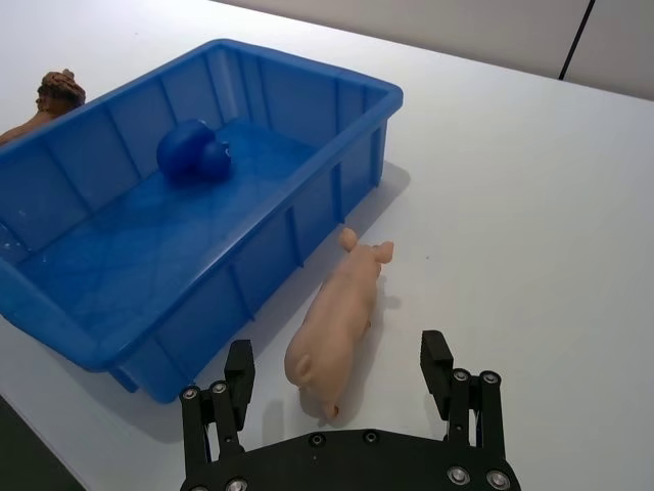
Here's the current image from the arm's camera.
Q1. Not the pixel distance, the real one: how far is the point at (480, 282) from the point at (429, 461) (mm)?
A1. 164 mm

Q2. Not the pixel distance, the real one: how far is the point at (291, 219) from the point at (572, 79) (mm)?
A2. 366 mm

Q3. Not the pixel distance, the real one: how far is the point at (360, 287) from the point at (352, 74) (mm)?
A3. 168 mm

